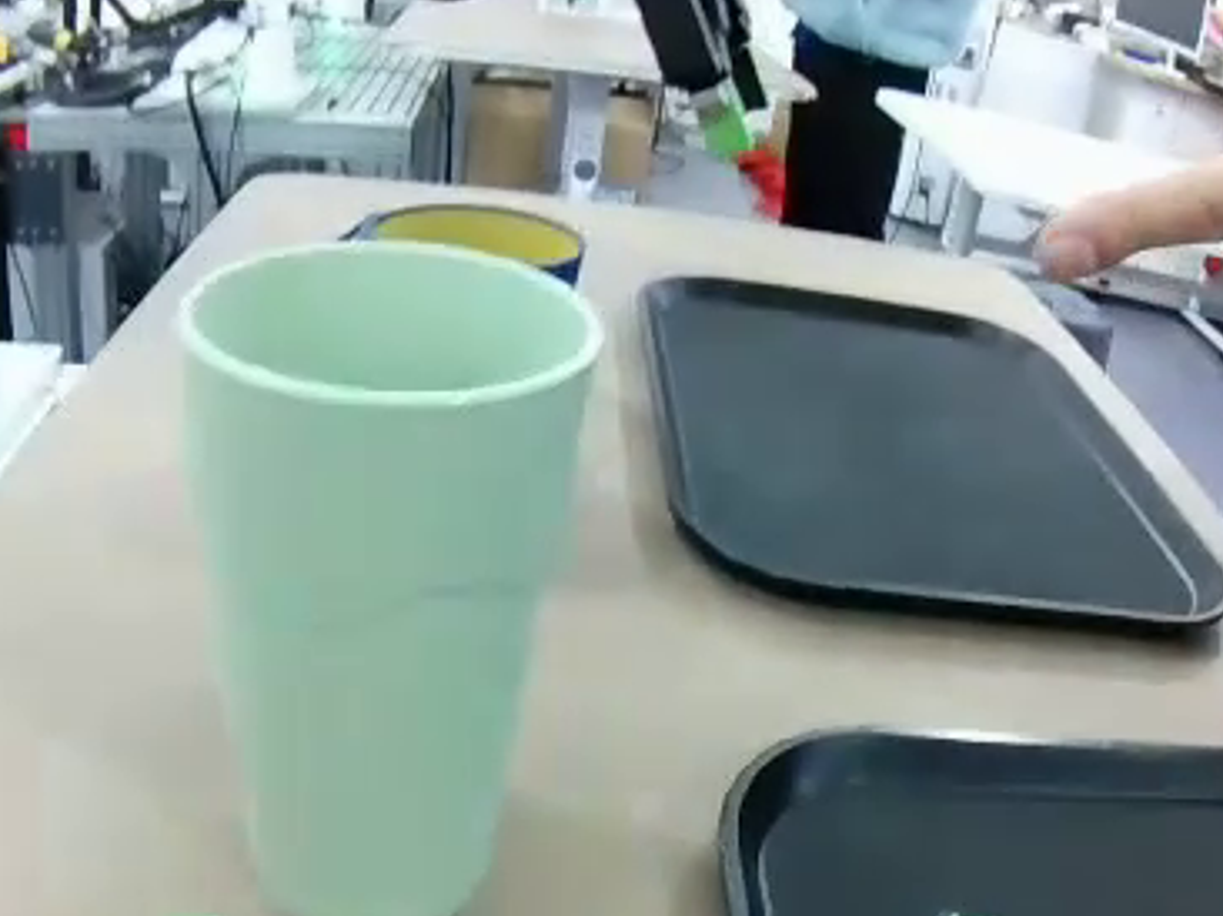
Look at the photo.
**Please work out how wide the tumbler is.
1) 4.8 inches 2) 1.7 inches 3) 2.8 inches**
3

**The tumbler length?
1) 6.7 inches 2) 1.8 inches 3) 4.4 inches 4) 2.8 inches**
1

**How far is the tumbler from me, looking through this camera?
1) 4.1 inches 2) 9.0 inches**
2

